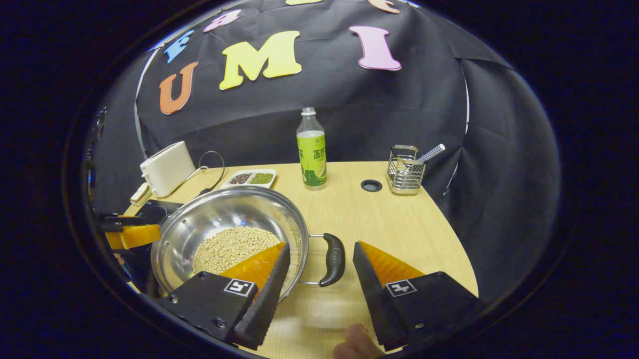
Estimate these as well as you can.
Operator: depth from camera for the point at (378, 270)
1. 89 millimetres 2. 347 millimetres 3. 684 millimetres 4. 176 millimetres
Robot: 1.
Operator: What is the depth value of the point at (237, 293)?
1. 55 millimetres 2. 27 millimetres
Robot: 1.
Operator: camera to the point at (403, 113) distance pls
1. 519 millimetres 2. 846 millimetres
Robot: 1.
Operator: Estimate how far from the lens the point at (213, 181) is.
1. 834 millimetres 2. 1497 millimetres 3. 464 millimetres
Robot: 3.
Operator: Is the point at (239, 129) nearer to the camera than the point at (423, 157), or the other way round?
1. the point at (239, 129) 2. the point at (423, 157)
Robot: 2.
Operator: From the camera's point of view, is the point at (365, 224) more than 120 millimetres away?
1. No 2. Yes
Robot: 2.
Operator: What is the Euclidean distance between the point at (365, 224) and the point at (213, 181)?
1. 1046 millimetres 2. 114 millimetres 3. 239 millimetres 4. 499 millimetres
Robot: 4.
